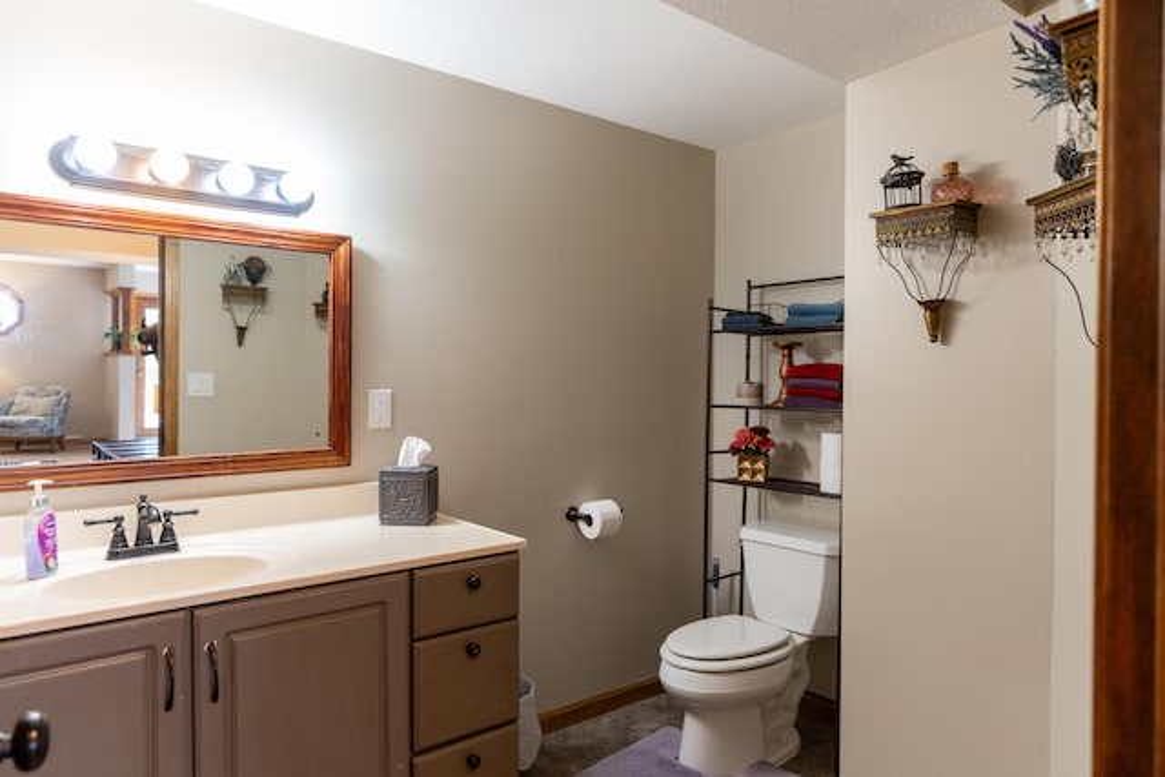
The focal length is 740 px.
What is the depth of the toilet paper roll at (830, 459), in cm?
260.5
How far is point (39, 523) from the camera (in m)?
1.62
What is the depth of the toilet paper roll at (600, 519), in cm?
280.1
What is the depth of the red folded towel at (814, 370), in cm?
272.5
